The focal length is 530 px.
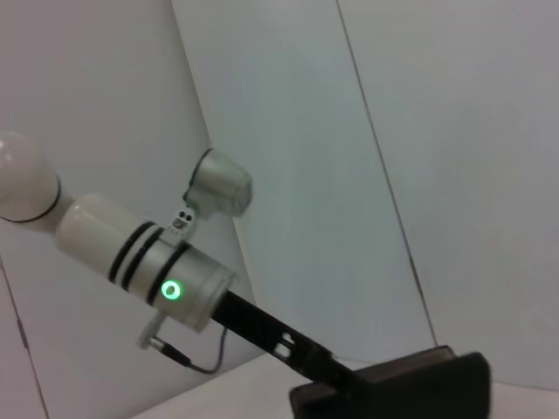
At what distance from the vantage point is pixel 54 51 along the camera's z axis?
3.020ft

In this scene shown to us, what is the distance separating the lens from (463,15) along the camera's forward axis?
58.3 cm

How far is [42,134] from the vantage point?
0.899 metres

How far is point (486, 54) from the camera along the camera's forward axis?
57.0cm

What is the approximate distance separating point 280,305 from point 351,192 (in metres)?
0.321

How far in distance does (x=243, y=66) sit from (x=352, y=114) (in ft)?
0.901

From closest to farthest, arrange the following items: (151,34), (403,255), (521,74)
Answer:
(521,74) < (403,255) < (151,34)

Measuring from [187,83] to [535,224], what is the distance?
28.37 inches

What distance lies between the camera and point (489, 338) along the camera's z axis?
645 mm

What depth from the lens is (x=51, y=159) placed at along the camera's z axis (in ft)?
2.966

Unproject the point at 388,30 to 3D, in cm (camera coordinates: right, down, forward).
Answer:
(12.9, -22.6, 66.7)

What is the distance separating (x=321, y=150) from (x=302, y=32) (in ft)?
0.580

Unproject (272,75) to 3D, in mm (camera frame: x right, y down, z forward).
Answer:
(-20, -223, 870)

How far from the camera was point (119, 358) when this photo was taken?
0.927 metres

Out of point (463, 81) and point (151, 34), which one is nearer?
point (463, 81)

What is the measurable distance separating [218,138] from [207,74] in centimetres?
12.3

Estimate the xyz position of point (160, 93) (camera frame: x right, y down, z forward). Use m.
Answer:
(-0.240, -0.225, 1.018)

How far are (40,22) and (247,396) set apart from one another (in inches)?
28.25

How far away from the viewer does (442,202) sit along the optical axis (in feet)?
2.154

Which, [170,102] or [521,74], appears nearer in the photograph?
[521,74]

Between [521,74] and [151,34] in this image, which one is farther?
[151,34]

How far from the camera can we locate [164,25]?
3.395 ft

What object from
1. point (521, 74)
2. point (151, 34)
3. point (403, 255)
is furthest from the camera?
point (151, 34)
